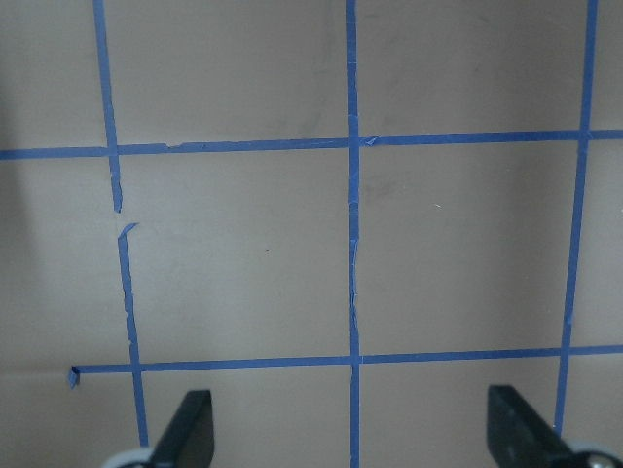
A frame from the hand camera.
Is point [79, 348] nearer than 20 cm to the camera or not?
No
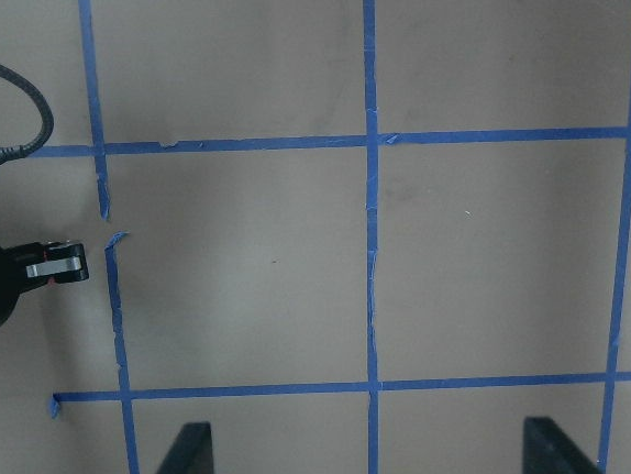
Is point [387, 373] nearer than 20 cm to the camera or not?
No
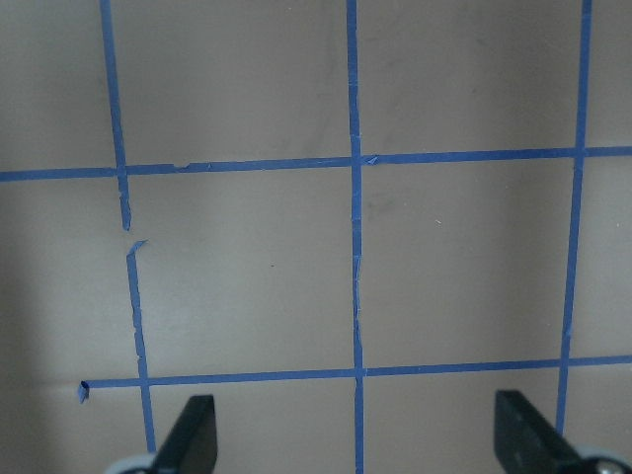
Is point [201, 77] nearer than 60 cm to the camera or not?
Yes
